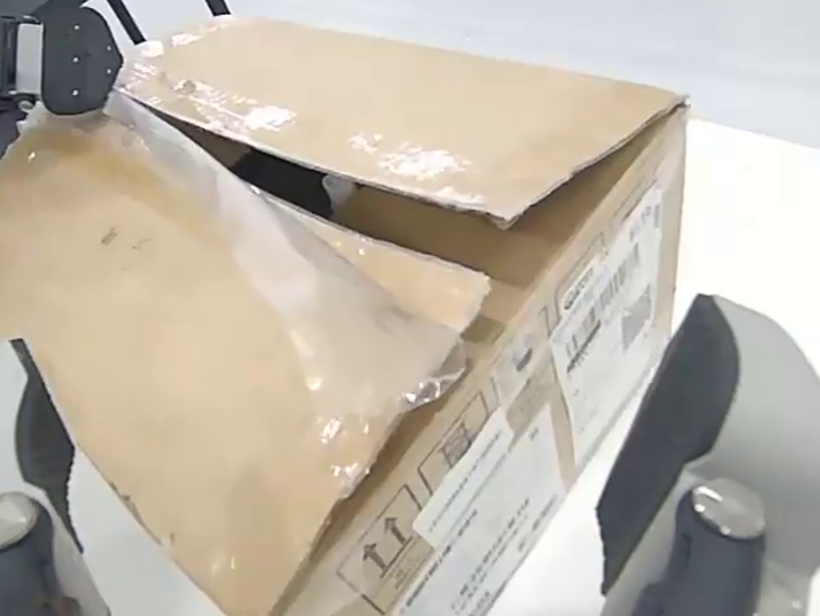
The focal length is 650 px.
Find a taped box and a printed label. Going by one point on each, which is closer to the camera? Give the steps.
Taped box: pixel (347, 406), depth ~ 18.7 cm
Printed label: pixel (607, 336), depth ~ 27.8 cm
Compare the depths: 18.7 < 27.8
Closer to the camera: taped box
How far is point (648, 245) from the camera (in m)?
0.271
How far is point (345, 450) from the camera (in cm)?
18.0
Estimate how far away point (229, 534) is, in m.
0.183
